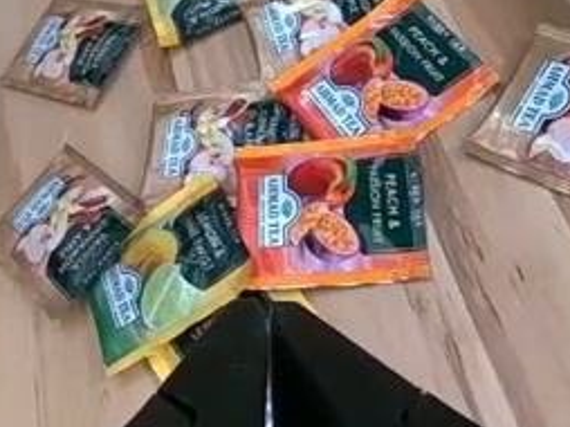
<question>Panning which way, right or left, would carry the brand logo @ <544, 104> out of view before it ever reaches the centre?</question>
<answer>Left.</answer>
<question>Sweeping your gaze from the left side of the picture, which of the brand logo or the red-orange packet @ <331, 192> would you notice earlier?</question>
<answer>The red-orange packet.</answer>
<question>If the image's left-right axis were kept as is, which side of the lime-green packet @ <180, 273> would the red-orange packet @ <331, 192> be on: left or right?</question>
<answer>Right.</answer>
